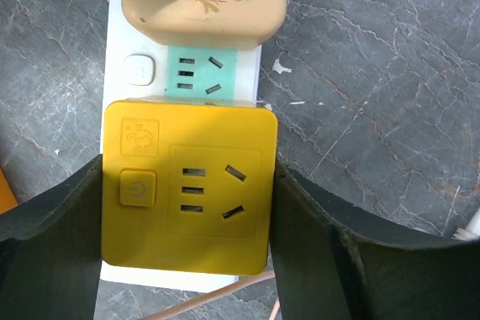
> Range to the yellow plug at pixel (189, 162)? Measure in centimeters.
12.2 cm from the camera.
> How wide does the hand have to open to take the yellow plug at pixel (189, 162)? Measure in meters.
0.057 m
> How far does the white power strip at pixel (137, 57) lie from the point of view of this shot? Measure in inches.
It's about 7.0 in away.
